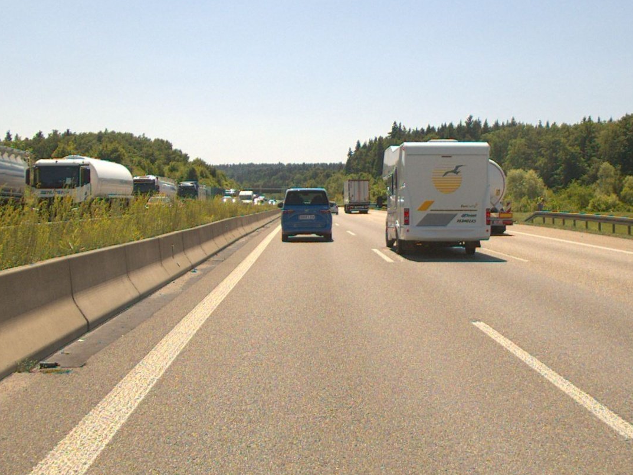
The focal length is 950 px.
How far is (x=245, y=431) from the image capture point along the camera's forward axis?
6.29 m

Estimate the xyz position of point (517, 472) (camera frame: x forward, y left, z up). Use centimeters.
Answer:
(540, -113, -126)

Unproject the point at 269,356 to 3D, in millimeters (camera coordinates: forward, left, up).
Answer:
(9265, 453, -1098)

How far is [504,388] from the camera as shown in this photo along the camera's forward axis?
25.0 ft

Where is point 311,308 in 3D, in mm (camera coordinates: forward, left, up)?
(13360, 65, -942)

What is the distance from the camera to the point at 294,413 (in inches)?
269

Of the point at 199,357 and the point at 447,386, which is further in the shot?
the point at 199,357

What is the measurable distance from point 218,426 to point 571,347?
4.74m

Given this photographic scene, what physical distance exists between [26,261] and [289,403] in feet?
13.5

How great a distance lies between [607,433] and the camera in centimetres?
627

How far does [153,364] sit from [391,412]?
290 cm

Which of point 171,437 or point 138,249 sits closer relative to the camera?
point 171,437

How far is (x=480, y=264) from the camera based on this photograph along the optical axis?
2187 centimetres

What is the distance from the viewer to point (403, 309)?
13329 millimetres

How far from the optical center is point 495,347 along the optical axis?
9947mm

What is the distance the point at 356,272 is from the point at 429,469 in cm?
1424

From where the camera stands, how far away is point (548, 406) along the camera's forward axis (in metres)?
7.07

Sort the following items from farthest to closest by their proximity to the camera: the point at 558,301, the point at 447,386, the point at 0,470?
the point at 558,301, the point at 447,386, the point at 0,470

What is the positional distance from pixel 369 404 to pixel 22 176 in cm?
4277

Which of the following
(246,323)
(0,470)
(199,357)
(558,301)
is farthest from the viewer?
(558,301)

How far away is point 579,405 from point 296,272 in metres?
13.0

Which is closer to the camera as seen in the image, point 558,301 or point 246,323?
point 246,323

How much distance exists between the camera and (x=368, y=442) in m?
5.97
